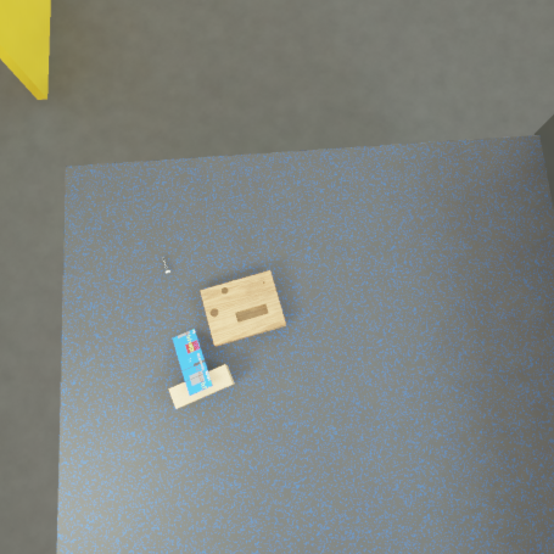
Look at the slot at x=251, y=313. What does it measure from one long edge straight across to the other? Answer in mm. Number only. 19
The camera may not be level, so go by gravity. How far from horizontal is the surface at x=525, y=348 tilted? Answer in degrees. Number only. 0
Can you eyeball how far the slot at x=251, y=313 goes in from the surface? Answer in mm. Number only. 21
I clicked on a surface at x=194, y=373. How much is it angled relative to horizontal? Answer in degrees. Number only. 22
